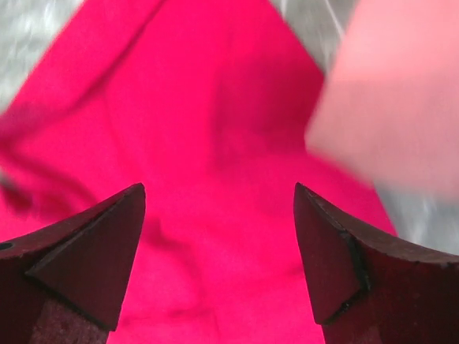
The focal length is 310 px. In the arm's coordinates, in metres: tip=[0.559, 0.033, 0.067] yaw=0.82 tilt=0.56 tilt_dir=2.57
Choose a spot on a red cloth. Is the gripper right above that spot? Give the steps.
Red cloth: at (177, 87)
Where the gripper would land: (229, 159)
Error right in the image ≈ -0.030 m
Error up in the image ≈ 0.044 m
Image right, in the arm's axes = (cos(yaw), sin(yaw)) = (cos(0.82), sin(0.82)) = (0.682, 0.731)
Image up, in the arm's axes = (-sin(yaw), cos(yaw)) = (-0.731, 0.682)
Move = error right × image right + error up × image up = -0.030 × (0.682, 0.731) + 0.044 × (-0.731, 0.682) = (-0.053, 0.008) m
Goal = tip + move = (0.559, 0.033) + (-0.053, 0.008) = (0.506, 0.041) m
Length of the move = √((-0.053)² + 0.008²) = 0.054 m
Lined up (within 0.02 m)? 0.054 ≥ 0.02, so no
